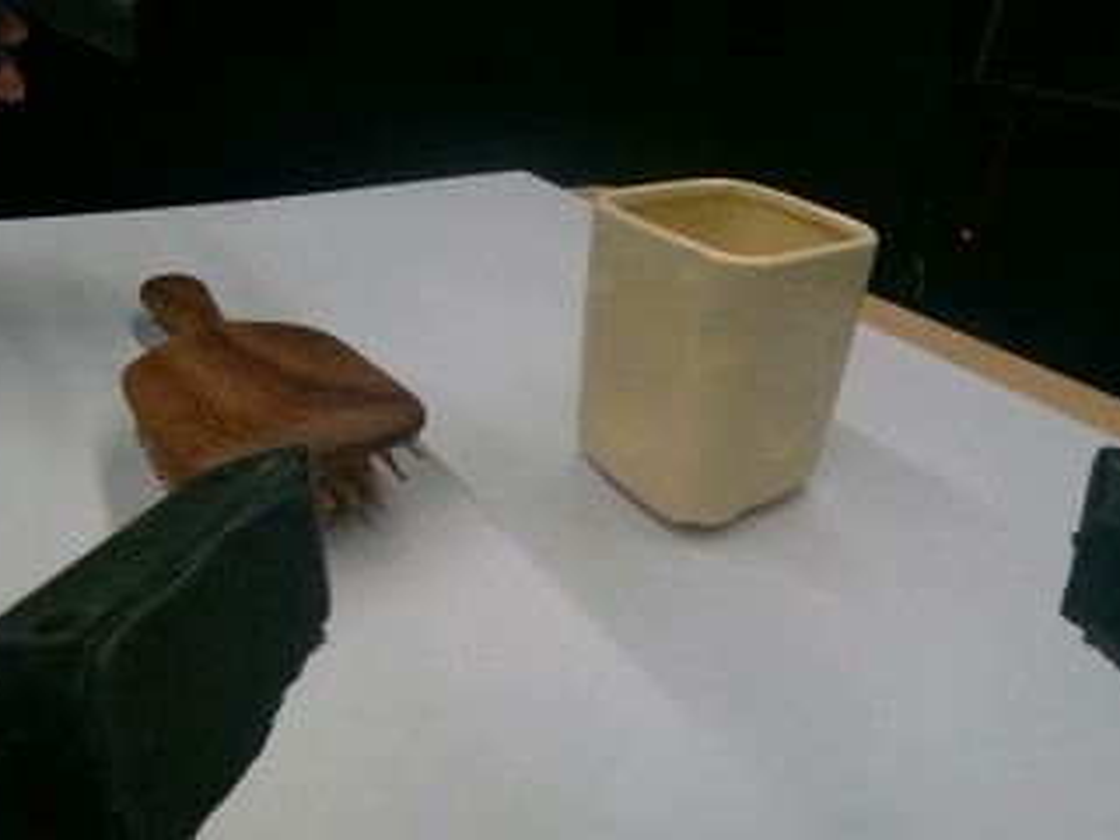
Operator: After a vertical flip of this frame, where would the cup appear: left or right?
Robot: right
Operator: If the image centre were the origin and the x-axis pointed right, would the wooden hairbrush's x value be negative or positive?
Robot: negative
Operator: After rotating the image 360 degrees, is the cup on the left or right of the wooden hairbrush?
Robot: right
